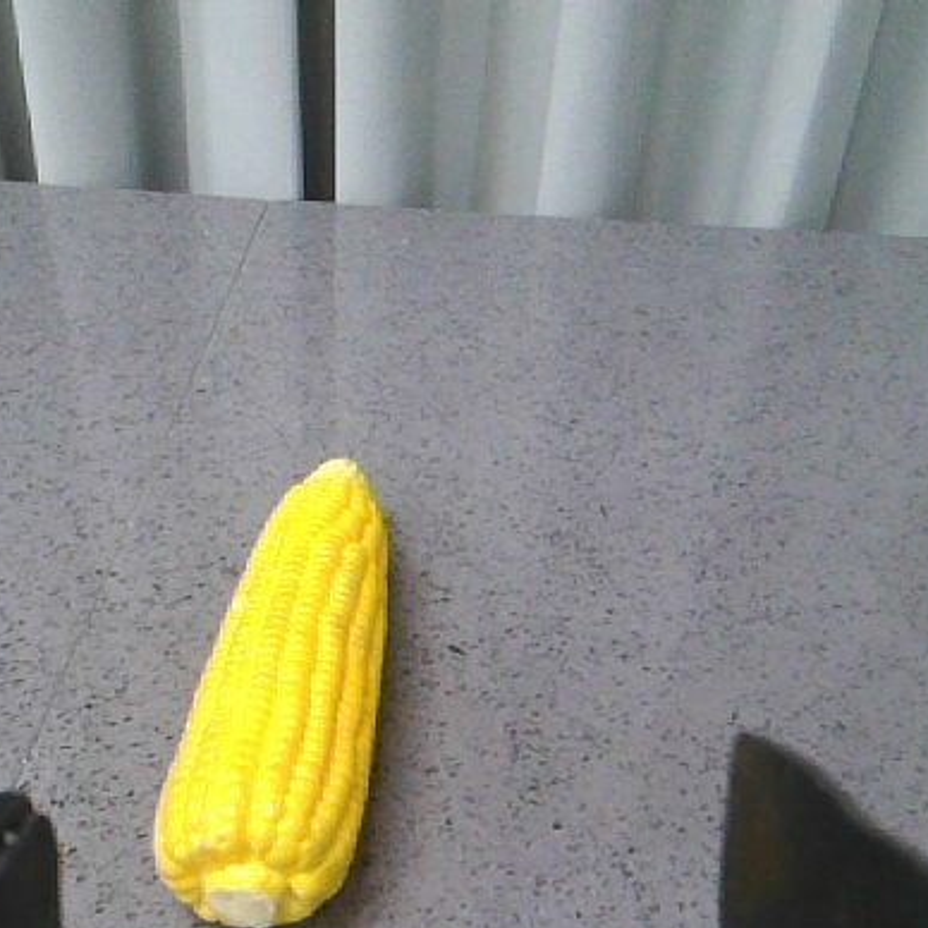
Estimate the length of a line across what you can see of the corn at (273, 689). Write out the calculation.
Physical span ≈ 4.7 cm
Edges: (204, 674), (375, 712)
Span in the image = √((375 − 204)² + (712 − 674)²) = 175 px
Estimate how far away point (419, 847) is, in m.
0.322
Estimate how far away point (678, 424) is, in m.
0.495
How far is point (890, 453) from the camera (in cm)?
48.0
